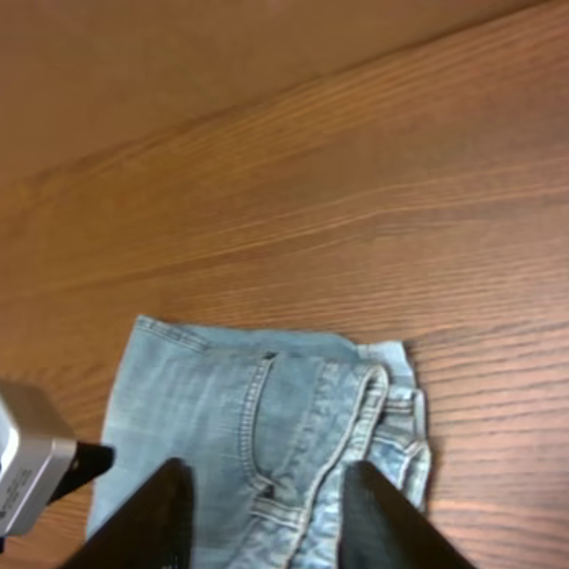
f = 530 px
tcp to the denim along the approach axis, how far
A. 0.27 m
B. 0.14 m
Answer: A.
